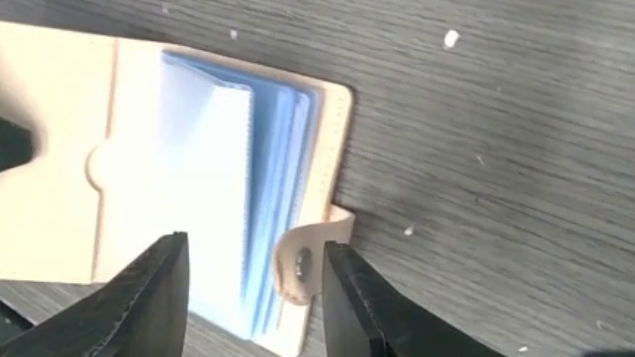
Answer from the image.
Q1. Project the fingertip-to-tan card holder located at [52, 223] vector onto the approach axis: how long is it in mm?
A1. 59mm

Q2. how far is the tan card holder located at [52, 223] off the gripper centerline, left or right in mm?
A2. Left by 76mm

